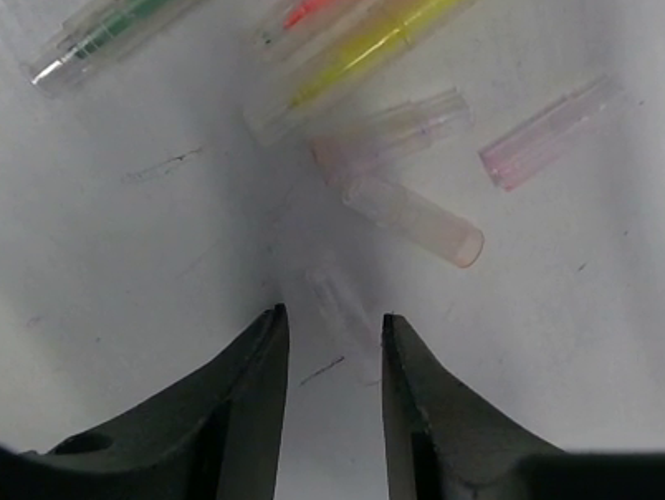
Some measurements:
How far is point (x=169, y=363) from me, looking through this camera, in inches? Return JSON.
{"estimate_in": 6.0}
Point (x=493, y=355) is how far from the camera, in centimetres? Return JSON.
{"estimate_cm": 17.2}
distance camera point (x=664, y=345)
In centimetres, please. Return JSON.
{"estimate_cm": 18.5}
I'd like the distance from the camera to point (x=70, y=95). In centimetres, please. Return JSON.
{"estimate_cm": 12.0}
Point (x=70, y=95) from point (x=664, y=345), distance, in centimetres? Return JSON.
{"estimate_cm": 16.9}
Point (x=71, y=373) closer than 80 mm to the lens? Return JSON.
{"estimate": false}
